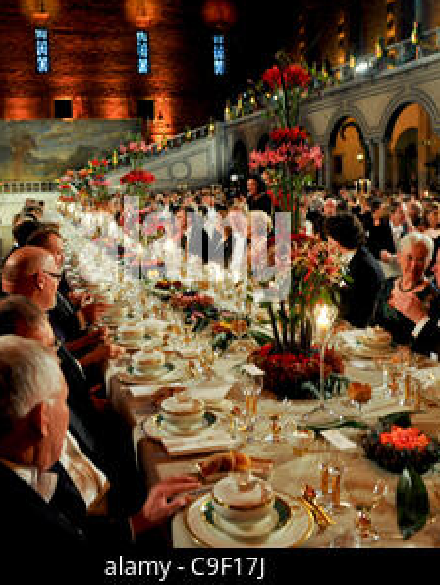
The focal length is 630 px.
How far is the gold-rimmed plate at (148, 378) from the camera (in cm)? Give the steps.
Endpoints: (117, 377), (180, 373)
Actual span ≈ 26.8 cm
Span in pixels = √((180 - 117)² + (377 - 373)²) = 63 px
Depth = focal length × actual span / span in pixels = 630 × 26.8 / 63 = 268.0 cm
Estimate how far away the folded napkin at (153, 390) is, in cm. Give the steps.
Endpoints: (128, 390), (184, 386)
Actual span ≈ 22.5 cm
Span in pixels = √((184 - 128)² + (390 - 386)²) = 56 px
Depth = focal length × actual span / span in pixels = 630 × 22.5 / 56 = 253.1 cm
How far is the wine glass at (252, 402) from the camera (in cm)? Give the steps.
Endpoints: (252, 363), (252, 433)
Actual span ≈ 22.8 cm
Span in pixels = 433 - 363 = 70 px
Depth = focal length × actual span / span in pixels = 630 × 22.8 / 70 = 205.2 cm
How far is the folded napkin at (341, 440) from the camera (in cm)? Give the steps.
Endpoints: (324, 430), (351, 450)
Actual span ≈ 10.2 cm
Span in pixels = √((351 - 324)² + (450 - 430)²) = 34 px
Depth = focal length × actual span / span in pixels = 630 × 10.2 / 34 = 189.0 cm
